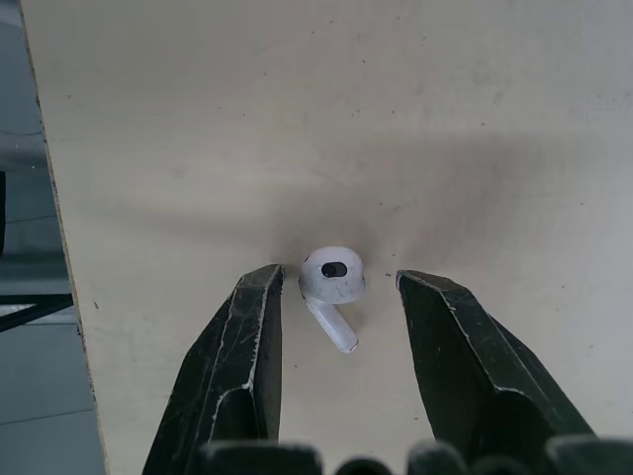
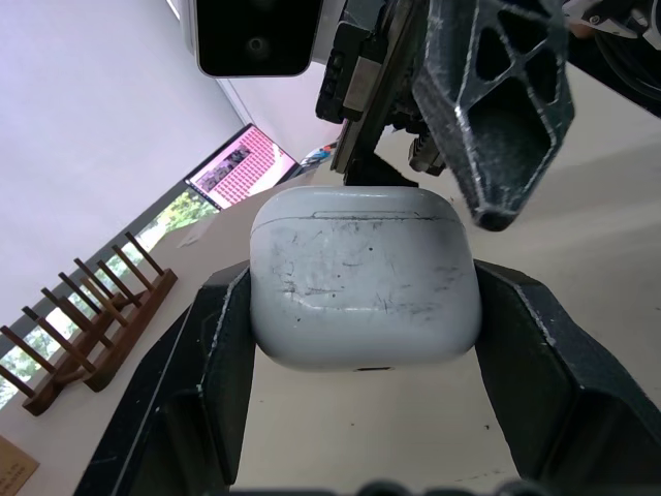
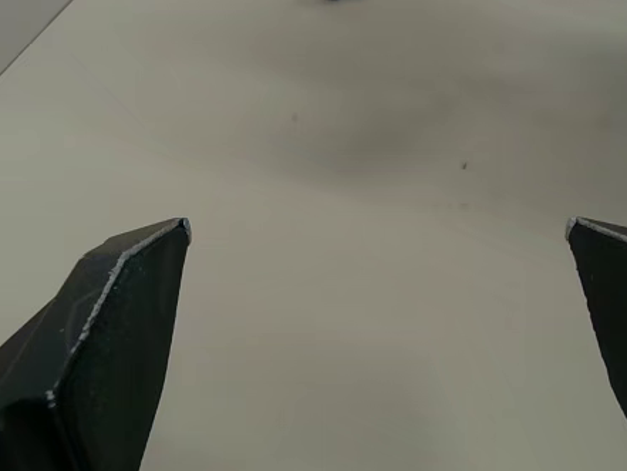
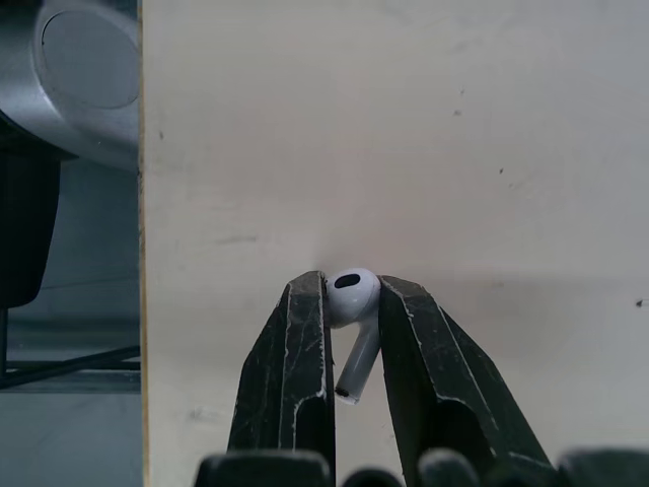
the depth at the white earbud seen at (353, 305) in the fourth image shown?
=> About 9.5 cm.
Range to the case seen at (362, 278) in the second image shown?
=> About 8.4 cm.
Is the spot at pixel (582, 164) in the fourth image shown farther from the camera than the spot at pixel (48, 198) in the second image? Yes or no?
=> No.
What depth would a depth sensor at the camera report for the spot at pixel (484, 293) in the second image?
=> About 8.9 cm.
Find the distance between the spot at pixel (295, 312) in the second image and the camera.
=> About 8.1 cm.
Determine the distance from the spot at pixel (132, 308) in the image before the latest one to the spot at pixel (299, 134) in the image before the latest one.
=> About 16.0 cm.
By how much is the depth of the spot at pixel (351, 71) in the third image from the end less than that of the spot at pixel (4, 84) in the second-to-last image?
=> 13.4 cm.
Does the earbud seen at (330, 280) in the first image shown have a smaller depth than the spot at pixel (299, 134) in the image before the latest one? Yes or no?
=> Yes.
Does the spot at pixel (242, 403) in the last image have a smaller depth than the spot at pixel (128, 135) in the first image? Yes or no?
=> Yes.
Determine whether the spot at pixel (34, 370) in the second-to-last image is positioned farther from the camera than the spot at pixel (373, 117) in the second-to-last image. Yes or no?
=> No.
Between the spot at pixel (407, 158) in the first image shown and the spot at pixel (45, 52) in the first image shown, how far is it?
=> About 8.6 cm.
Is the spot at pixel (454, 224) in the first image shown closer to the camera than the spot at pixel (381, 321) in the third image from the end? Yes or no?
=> No.
